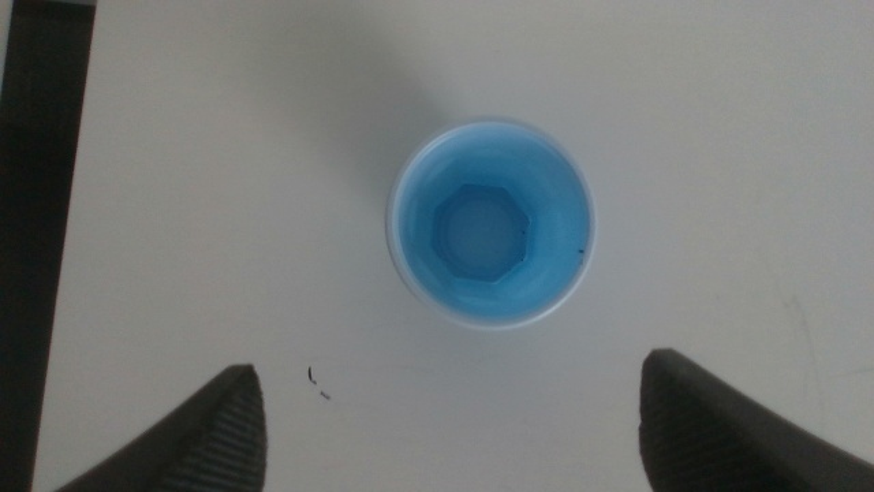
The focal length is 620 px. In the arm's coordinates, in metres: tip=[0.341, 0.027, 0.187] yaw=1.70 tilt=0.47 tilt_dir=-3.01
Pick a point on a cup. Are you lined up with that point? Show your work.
Cup: at (489, 216)
Going straight down, the gripper lands at: (453, 341)
Error right in the picture ≈ 0.020 m
Error up in the picture ≈ 0.057 m
Picture right, in the arm's axes = (cos(yaw), sin(yaw)) = (cos(1.70), sin(1.70)) = (-0.129, 0.992)
Picture up, in the arm's axes = (-sin(yaw), cos(yaw)) = (-0.992, -0.129)
Move = error right × picture right + error up × picture up = 0.020 × (-0.129, 0.992) + 0.057 × (-0.992, -0.129) = (-0.059, 0.012) m
New position = tip + move = (0.341, 0.027) + (-0.059, 0.012) = (0.282, 0.039) m
Distance to move = √((-0.059)² + 0.012²) = 0.060 m
Lined up (within 0.02 m)? 0.060 ≥ 0.02, so no
